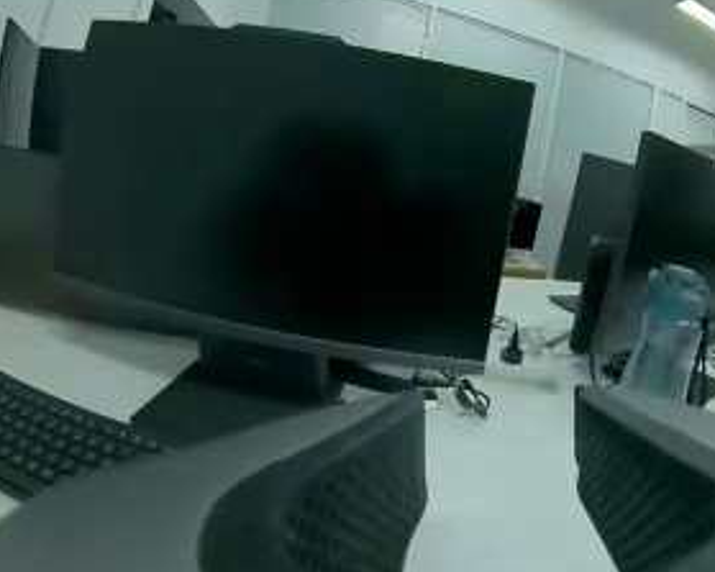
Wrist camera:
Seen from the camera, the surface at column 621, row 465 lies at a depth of 7.0 centimetres.
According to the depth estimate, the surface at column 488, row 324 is 39.6 centimetres from the camera.
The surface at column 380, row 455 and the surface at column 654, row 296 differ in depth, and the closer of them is the surface at column 380, row 455.
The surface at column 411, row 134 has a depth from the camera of 36.3 centimetres.
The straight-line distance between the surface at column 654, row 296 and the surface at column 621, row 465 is 42.2 centimetres.
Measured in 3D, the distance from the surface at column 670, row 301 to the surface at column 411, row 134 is 35.5 centimetres.
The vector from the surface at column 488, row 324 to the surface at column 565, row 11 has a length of 341.8 centimetres.
